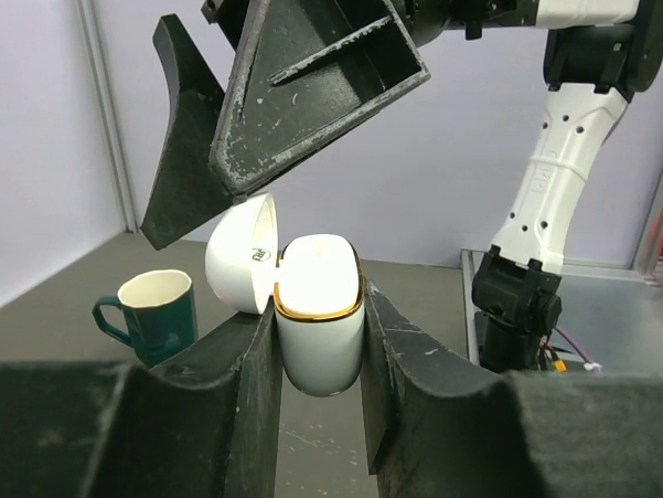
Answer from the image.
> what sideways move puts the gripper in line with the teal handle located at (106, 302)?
left 25.5 centimetres
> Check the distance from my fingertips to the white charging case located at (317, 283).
approximately 3.4 centimetres
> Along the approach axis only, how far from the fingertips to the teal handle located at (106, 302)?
approximately 18.1 centimetres
